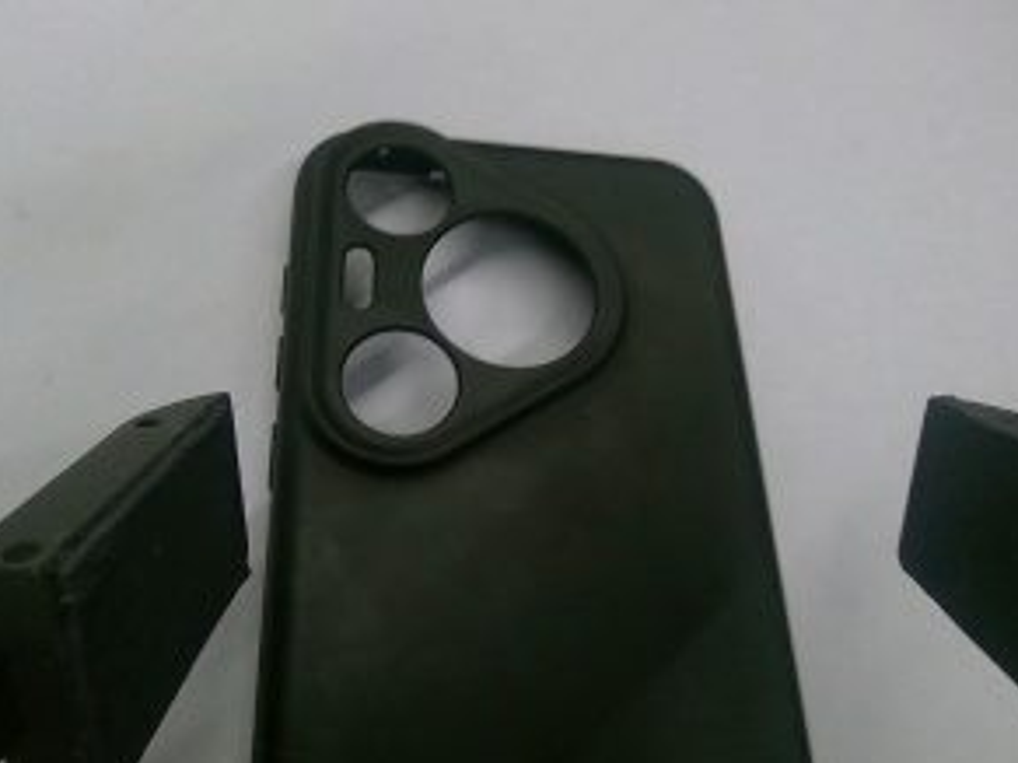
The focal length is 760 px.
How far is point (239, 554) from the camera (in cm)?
10.7
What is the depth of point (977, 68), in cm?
18.9
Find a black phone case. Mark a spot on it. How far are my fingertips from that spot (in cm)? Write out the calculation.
Where the fingertips would meet: pixel (561, 433), depth ≈ 11.2 cm
Black phone case: pixel (533, 673), depth ≈ 10.5 cm
Ahead = object depth - fingertip depth = 10.5 - 11.2 = -0.7 cm
Right of the fingertips ≈ -0.4 cm
Down from the fingertips ≈ 3.3 cm
Total distance = sqrt(ahead^2 + right^2 + down^2) = sqrt((-0.7)^2 + (-0.4)^2 + 3.3^2) = 3.4 cm
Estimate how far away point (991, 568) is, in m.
0.09
